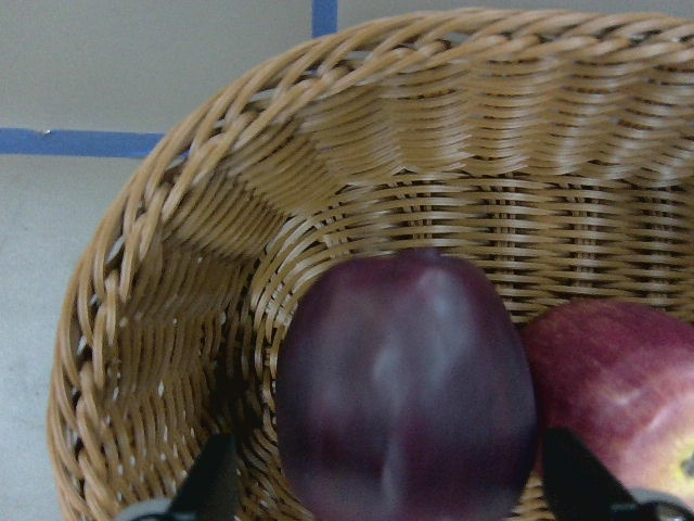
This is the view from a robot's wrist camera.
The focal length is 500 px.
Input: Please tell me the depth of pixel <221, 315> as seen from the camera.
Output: Roughly 7.7 in
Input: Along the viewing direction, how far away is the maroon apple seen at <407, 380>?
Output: Roughly 5.4 in
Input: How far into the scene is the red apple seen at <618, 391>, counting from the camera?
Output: Roughly 5.8 in
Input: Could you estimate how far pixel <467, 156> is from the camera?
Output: Roughly 7.5 in
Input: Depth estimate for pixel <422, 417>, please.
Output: Roughly 5.4 in
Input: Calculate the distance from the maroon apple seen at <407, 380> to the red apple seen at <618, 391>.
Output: Roughly 2.5 in
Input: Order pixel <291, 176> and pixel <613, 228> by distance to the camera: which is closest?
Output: Pixel <291, 176>
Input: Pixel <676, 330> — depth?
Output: Roughly 6.1 in
